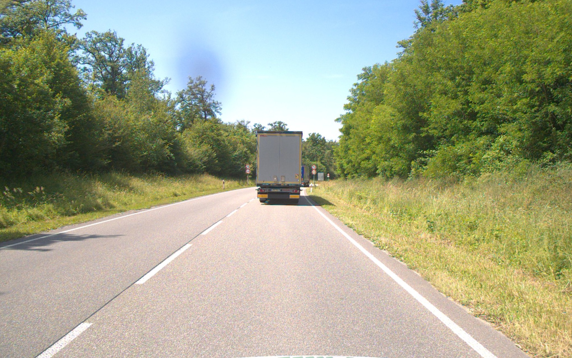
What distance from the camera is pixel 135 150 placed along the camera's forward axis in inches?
1796

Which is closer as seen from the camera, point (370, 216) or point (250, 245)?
point (250, 245)

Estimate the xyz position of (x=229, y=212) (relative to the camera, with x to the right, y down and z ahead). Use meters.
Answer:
(-2.43, 1.37, 20.79)

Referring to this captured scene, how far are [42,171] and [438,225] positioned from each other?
77.8 ft

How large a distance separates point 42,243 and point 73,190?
15.1 m

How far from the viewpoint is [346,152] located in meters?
55.6

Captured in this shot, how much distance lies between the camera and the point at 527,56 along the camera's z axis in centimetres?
1690

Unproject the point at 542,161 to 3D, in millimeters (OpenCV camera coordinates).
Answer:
(9203, -585, 17292)

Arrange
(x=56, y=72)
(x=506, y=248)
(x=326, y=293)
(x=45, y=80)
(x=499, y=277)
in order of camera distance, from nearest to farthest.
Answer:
(x=326, y=293)
(x=499, y=277)
(x=506, y=248)
(x=45, y=80)
(x=56, y=72)

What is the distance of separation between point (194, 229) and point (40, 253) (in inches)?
193

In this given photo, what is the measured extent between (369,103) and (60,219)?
118 ft

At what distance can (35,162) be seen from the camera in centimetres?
2450

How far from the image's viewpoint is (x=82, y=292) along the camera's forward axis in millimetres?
6433

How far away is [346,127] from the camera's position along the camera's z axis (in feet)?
182

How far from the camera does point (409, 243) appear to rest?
449 inches

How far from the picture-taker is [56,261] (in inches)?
342

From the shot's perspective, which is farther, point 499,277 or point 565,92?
point 565,92

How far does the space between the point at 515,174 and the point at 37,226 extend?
16.0 metres

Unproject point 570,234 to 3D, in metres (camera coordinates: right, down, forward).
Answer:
(4.73, 0.88, 8.01)

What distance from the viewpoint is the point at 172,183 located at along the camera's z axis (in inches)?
1751

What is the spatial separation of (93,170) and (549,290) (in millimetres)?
33406

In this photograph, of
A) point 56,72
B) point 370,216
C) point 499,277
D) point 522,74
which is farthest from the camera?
point 56,72

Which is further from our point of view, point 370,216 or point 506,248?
point 370,216
